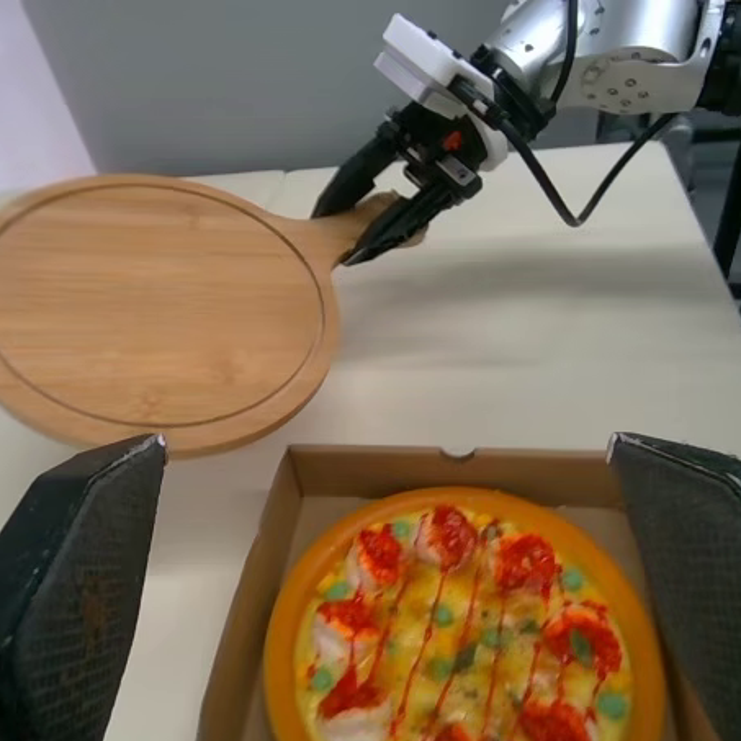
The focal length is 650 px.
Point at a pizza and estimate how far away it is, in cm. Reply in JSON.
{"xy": [463, 658], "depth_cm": 27.1}
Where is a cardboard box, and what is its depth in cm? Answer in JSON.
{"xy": [321, 483], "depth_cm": 35.9}
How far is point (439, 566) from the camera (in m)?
0.303
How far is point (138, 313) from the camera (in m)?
0.317
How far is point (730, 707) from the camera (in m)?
0.073
